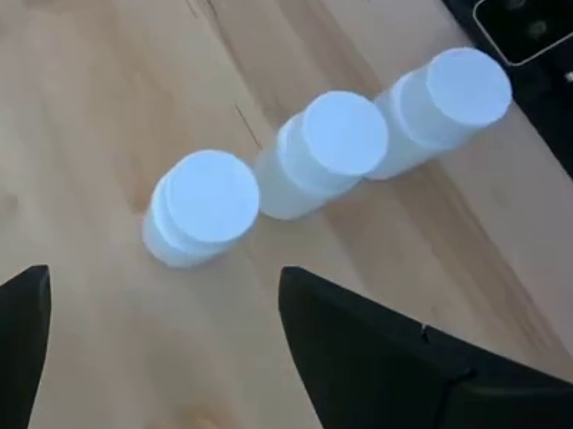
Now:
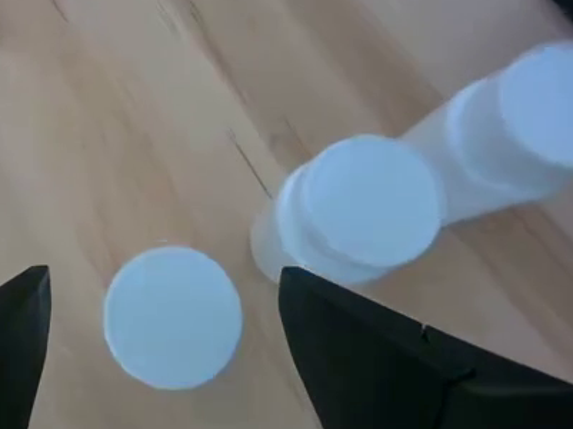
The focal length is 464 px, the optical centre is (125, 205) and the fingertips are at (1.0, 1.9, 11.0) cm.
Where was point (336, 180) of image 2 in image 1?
[323, 119]
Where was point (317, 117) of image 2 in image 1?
[297, 92]
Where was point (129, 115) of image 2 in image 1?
[154, 75]
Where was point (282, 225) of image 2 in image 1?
[281, 155]
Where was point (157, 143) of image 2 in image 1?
[176, 100]
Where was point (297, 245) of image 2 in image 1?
[293, 167]
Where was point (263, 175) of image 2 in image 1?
[256, 132]
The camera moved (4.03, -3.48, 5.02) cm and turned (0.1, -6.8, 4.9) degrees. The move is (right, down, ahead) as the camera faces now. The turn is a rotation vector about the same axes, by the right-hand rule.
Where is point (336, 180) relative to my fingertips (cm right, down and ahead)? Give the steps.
Same point in image 1: (323, 119)
Lens distortion: small
With the camera's turn undone = (323, 119) rotated by (-0.1, 6.8, -4.9) degrees = (383, 95)
Shift in y = 95 - 180 = -85 px
Pixels from centre = 95 - 205 = -110 px
Depth = (focal length · move down - pixels from centre · move ahead) / shift = (464 · (-3.48) - (-110) · 5.02) / (-85) = (-1614.72 - (-552.2)) / (-85) = -1062.52 / (-85) = 12.5 cm
Right of the camera = (x - centre x) · depth / focal length = (336 - 125) · 12.5 / 464 = 5.7 cm
Down from the camera = (y - centre y) · depth / focal length = (180 - 205) · 12.5 / 464 = -0.7 cm
Offset = (right, down, depth) - fingertips = (5.7, -0.7, 12.5) - (1.0, 1.9, 11.0) = (4.7, -2.6, 1.5) cm
Between the fingers? no
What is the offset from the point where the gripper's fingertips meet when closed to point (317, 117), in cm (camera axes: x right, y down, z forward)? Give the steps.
Same point in image 1: (297, 92)
Lens distortion: small
With the camera's turn undone = (297, 92) rotated by (-0.1, 6.8, -4.9) degrees = (352, 70)
Shift in y = 70 - 117 = -47 px
Pixels from centre = 70 - 205 = -135 px
Depth = (focal length · move down - pixels from centre · move ahead) / shift = (464 · (-3.48) - (-135) · 5.02) / (-47) = (-1614.72 - (-677.7)) / (-47) = -937.02 / (-47) = 19.9 cm
Right of the camera = (x - centre x) · depth / focal length = (317 - 125) · 19.9 / 464 = 8.2 cm
Down from the camera = (y - centre y) · depth / focal length = (117 - 205) · 19.9 / 464 = -3.8 cm
Offset = (right, down, depth) - fingertips = (8.2, -3.8, 19.9) - (1.0, 1.9, 11.0) = (7.2, -5.7, 8.9) cm
Between the fingers? no
